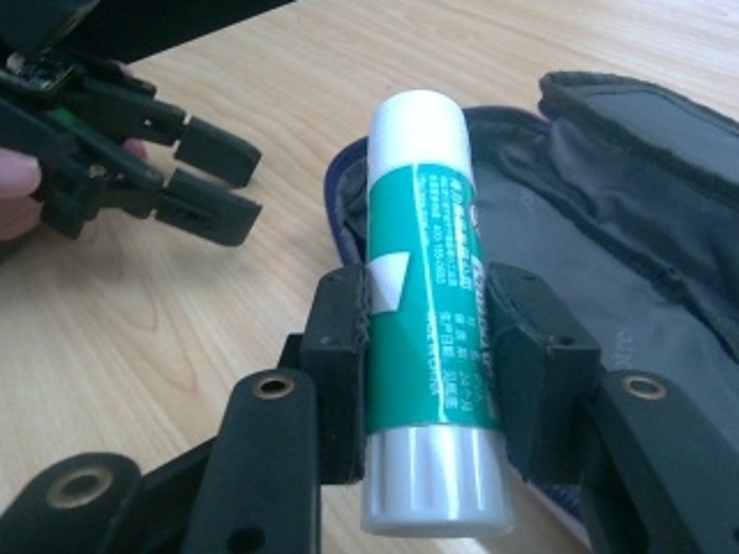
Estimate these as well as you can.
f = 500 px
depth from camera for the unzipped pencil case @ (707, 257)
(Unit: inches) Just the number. 7.8
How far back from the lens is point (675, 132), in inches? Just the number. 9.8
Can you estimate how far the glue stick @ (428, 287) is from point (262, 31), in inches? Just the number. 15.7
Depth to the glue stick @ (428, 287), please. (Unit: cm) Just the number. 9.3
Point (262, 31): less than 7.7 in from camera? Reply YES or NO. NO
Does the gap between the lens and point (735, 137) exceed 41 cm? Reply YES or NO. NO
